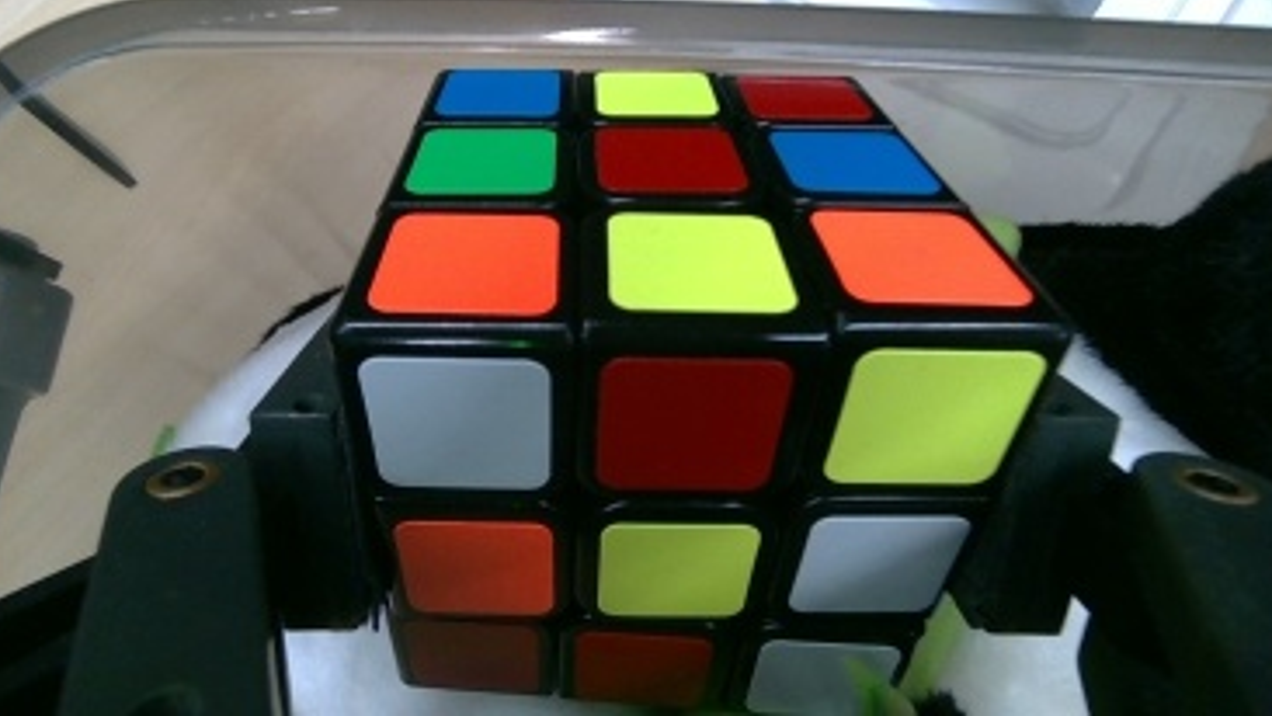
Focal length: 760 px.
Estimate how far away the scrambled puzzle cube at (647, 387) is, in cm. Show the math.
True size ~ 5.6 cm
Opposite edges: (343, 373), (1034, 405)
Size in the image = sqrt((1034 - 343)**2 + (405 - 373)**2) = 692 px
Distance from the camera = focal length * true size / size in the image = 760 * 5.6 / 692 = 6.2 cm
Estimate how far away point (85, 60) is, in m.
0.105
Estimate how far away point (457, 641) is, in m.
0.078
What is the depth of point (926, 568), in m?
0.071
